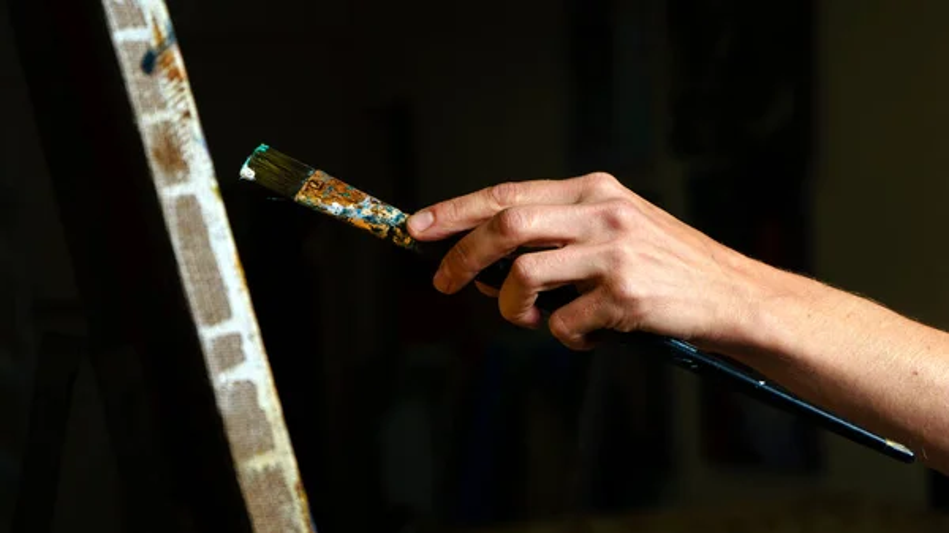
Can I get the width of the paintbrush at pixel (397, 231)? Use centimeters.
Probably around 2.4 centimeters.
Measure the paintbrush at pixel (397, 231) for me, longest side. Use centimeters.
About 33.0 centimeters, I think.
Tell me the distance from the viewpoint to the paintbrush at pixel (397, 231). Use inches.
The depth is 30.1 inches.
